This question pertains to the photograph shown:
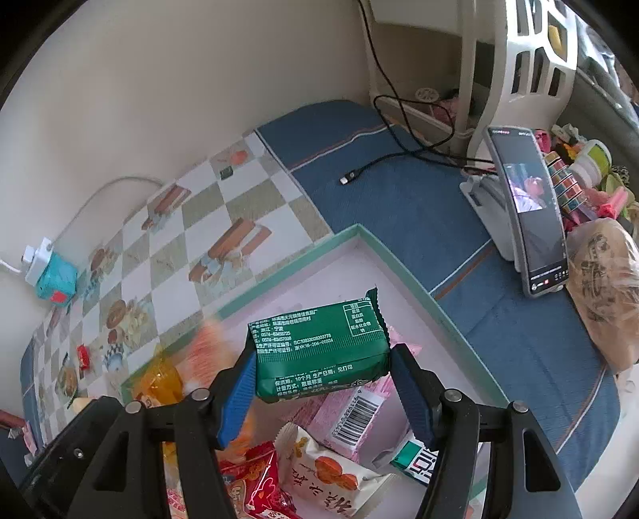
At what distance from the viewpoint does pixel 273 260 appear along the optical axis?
237 millimetres

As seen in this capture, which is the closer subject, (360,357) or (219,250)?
(360,357)

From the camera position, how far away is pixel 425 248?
0.704ft

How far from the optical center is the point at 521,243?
161 mm

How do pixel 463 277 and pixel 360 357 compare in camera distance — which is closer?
pixel 360 357

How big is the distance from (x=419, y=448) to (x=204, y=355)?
0.505 ft

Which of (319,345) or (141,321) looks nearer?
(319,345)

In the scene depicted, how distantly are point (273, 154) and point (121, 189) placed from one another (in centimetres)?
28.8

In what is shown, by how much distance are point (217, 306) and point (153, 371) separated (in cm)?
9.1

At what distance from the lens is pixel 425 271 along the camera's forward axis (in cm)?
20.5

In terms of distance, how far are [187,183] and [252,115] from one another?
164mm

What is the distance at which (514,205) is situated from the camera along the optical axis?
0.16m

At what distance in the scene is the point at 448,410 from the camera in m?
0.07

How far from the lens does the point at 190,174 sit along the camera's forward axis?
332 millimetres

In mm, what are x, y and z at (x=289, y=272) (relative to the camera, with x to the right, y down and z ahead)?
(-28, -7, 201)

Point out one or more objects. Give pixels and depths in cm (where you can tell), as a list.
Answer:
- brown paper bag (603,288)
- green packet (320,347): 11.1 cm
- white bun packet (332,475)
- stand (494,216): 21.0 cm
- black cable (372,164)

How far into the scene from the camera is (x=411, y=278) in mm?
175

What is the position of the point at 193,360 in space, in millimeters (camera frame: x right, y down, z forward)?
(-89, 54, 146)
